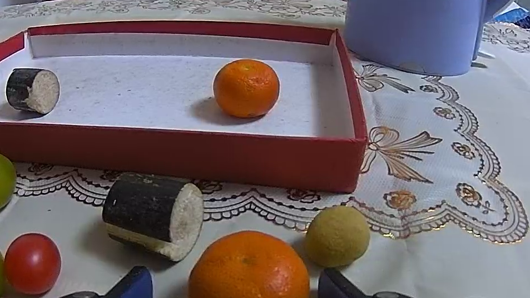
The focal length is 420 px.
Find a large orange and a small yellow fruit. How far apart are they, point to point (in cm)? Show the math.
Large orange: at (247, 286), depth ≈ 13.3 cm
Small yellow fruit: at (337, 238), depth ≈ 16.9 cm
Difference in the image plane ≈ 4.0 cm
Depth difference = 16.9 - 13.3 = 3.6 cm
Distance = √(difference in the image plane² + depth difference²) = √(4.0² + 3.6²) = 5.4 cm
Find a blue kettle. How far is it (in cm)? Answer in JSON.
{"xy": [420, 7], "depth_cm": 34.7}
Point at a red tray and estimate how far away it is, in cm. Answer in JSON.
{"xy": [136, 105], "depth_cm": 30.2}
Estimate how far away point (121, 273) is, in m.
0.175
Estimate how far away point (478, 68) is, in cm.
39.8
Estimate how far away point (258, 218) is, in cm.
20.5
